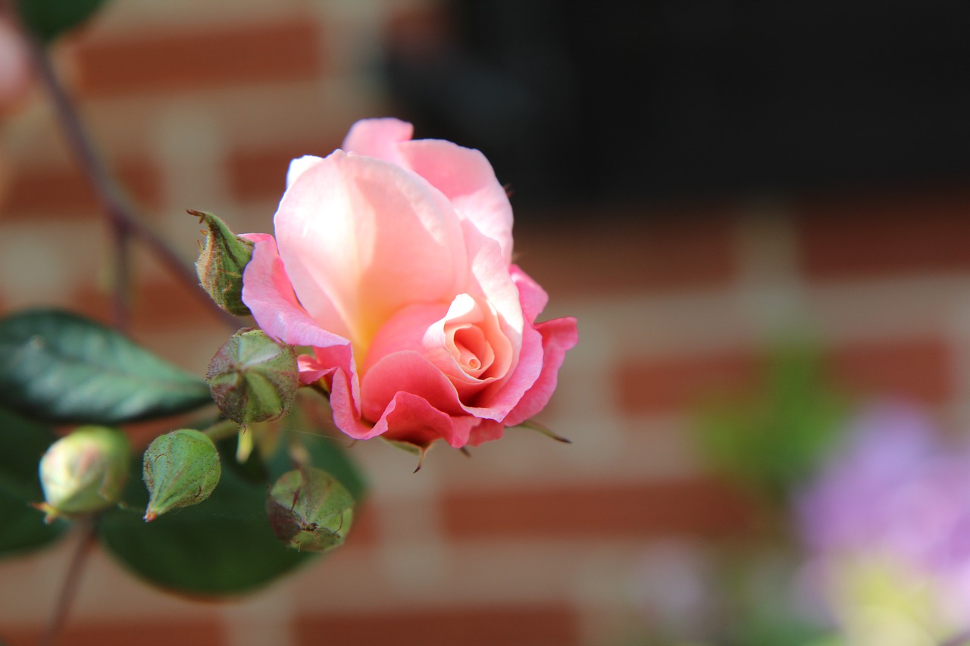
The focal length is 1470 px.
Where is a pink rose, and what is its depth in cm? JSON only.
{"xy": [405, 291], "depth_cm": 32.0}
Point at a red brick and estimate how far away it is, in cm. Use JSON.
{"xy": [602, 511], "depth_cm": 89.5}
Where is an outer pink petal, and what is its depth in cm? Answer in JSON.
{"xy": [303, 332], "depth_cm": 29.8}
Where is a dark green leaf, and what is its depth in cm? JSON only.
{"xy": [201, 542], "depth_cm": 39.5}
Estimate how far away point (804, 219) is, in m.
0.846
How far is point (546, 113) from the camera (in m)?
0.833
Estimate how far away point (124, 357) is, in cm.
38.1
